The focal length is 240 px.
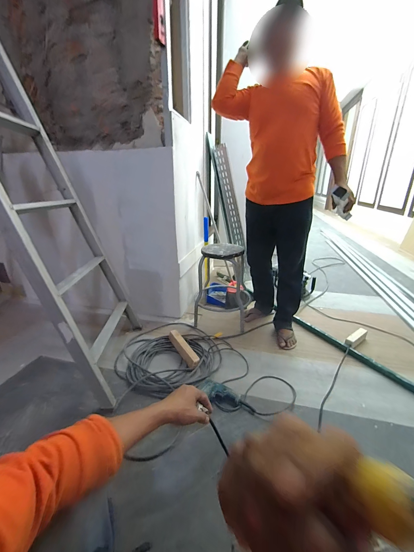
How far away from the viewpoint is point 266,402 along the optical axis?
98.4 centimetres

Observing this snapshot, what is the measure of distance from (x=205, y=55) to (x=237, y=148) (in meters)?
1.011

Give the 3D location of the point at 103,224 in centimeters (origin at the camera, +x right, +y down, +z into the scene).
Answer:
(-64.4, -31.7, 147.6)

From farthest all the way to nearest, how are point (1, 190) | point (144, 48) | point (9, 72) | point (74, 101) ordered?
point (74, 101) > point (144, 48) > point (9, 72) > point (1, 190)

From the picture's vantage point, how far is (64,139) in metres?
1.438

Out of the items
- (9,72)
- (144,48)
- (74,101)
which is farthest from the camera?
(74,101)

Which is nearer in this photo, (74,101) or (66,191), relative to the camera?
(66,191)

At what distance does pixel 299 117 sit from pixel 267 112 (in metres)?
0.149

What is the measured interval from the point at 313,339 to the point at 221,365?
0.569m

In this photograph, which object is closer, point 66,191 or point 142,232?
point 66,191

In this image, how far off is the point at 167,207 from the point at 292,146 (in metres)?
0.708

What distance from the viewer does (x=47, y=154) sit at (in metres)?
1.013

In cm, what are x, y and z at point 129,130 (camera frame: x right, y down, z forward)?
(-45.0, -84.3, 137.8)

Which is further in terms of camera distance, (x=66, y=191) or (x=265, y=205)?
(x=265, y=205)

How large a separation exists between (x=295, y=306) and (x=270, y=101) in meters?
1.020

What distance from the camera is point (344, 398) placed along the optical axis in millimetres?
1003

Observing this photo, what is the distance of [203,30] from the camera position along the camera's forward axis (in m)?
1.531

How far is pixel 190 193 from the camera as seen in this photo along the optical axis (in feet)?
5.064

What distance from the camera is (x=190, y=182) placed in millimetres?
1521

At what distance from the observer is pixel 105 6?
4.031ft

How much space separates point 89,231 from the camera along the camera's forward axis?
3.886 feet

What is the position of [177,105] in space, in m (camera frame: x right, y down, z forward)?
(-0.177, -1.034, 1.443)

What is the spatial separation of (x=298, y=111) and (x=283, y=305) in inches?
37.70
